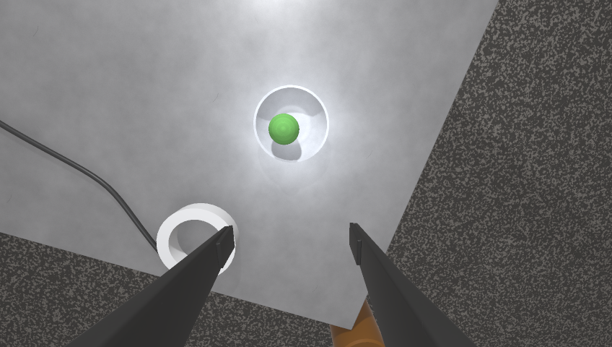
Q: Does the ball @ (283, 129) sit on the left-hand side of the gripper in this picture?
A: Yep
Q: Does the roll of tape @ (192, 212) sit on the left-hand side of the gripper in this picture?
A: Yep
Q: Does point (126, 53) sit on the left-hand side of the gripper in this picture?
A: Yep
